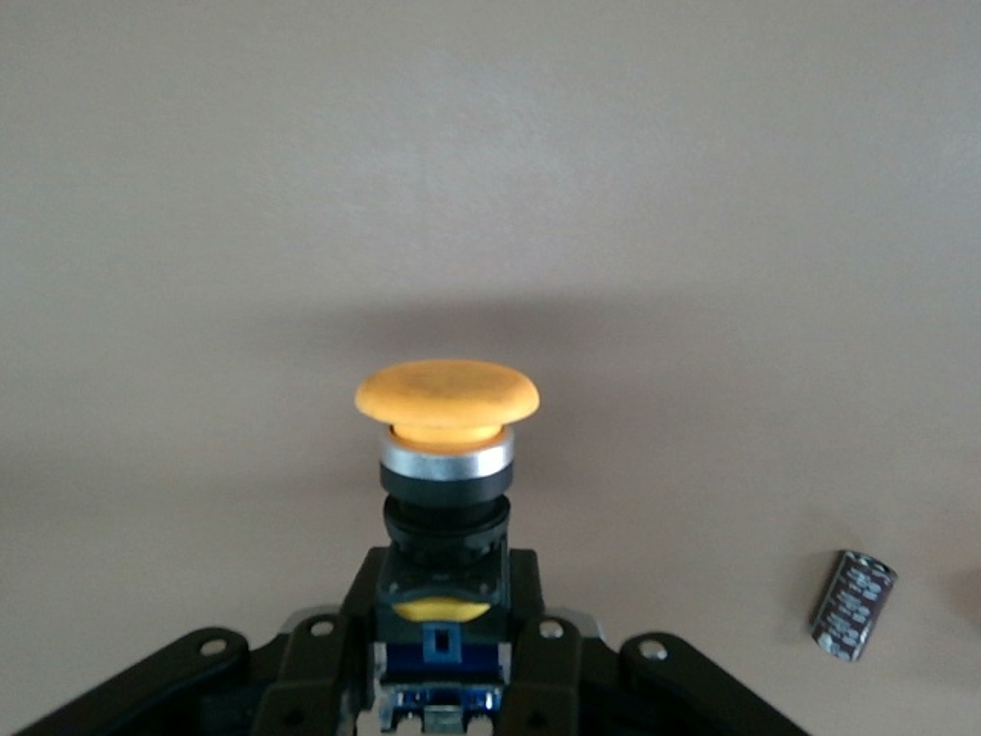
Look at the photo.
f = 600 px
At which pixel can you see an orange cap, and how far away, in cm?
(446, 396), 13.5 cm
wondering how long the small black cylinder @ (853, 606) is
6.5 cm
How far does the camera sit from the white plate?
This image doesn't seem to have a white plate in it.
